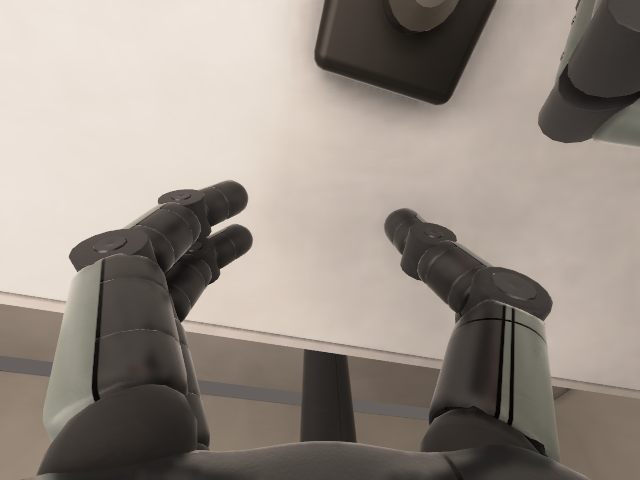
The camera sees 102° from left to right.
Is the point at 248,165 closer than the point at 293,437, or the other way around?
the point at 248,165

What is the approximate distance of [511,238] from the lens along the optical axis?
0.663 ft

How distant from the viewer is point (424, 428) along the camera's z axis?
1920 millimetres

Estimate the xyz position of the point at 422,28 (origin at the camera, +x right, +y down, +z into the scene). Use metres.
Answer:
(0.040, -0.082, 0.100)

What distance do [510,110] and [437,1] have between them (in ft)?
0.31

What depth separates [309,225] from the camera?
0.19m

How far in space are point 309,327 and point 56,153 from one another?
0.755 ft

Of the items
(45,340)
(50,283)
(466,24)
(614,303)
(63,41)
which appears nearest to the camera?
(466,24)

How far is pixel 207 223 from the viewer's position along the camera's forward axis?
0.340 feet

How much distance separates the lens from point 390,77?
0.389ft

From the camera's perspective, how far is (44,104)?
0.15m

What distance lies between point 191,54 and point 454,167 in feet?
0.55

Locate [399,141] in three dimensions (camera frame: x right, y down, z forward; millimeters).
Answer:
(50, -62, 162)

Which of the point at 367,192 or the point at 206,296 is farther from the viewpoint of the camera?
the point at 206,296

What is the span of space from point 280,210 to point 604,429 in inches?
97.94

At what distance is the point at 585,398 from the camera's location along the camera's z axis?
166.6cm

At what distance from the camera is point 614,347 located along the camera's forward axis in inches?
11.06

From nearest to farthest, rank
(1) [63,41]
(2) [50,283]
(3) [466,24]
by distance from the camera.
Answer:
1. (3) [466,24]
2. (1) [63,41]
3. (2) [50,283]

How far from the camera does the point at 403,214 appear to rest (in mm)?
119

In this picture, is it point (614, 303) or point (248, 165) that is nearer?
point (248, 165)

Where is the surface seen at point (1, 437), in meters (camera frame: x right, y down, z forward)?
(-1.641, 1.018, 1.333)

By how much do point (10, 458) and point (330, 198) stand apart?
219.7 cm

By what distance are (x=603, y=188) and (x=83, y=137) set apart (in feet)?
1.13
